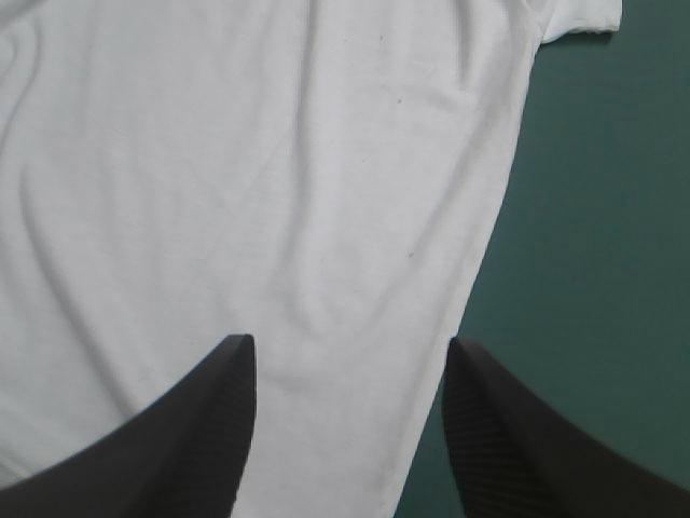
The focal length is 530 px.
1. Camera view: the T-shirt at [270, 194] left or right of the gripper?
left
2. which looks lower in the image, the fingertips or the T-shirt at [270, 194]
The fingertips
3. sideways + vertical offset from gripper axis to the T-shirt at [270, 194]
4.8 cm to the left / 2.1 cm down
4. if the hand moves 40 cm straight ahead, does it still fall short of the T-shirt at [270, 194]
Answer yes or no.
No
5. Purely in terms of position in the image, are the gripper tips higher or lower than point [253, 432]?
Higher
